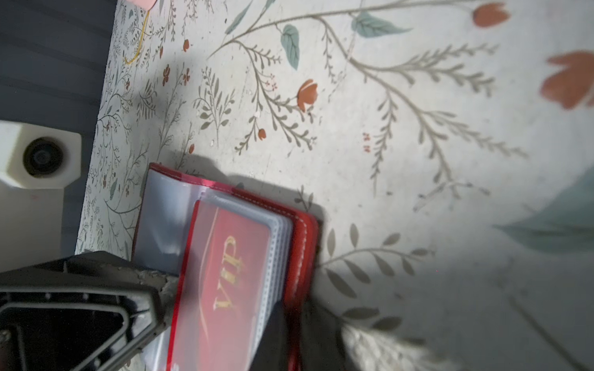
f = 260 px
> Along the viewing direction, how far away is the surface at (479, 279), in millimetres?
65 mm
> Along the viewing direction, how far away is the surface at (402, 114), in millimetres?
79 mm
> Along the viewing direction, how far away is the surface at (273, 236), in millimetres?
91 mm
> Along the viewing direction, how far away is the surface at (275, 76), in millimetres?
121 mm
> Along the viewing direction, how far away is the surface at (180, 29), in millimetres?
210 mm
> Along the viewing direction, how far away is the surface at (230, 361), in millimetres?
99 mm
